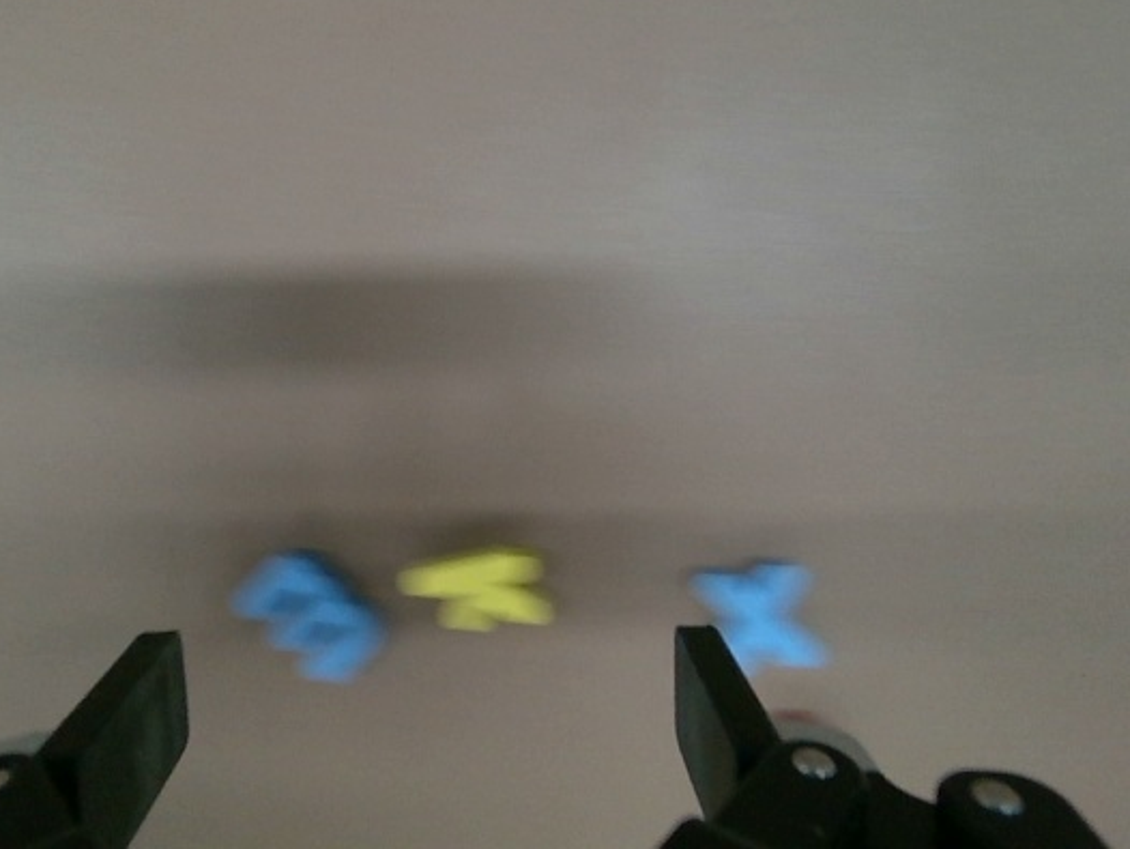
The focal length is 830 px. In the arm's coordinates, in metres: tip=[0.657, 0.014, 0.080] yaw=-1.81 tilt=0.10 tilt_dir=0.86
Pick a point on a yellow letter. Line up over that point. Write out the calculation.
Yellow letter: pixel (475, 592)
Going straight down, the gripper lands at: (472, 517)
Offset right in the picture ≈ 0.002 m
Offset up in the picture ≈ -0.020 m
Picture right, in the arm's axes = (cos(yaw), sin(yaw)) = (cos(-1.81), sin(-1.81)) = (-0.237, -0.972)
Picture up, in the arm's axes = (-sin(yaw), cos(yaw)) = (0.972, -0.237)
Move = offset right × picture right + offset up × picture up = 0.002 × (-0.237, -0.972) + (-0.020) × (0.972, -0.237) = (-0.020, 0.003) m
Goal = tip + move = (0.657, 0.014) + (-0.020, 0.003) = (0.637, 0.017) m
Length of the move = √((-0.020)² + 0.003²) = 0.02022 m
Lined up already (within 0.02 m)? 0.02022 ≥ 0.02, so no
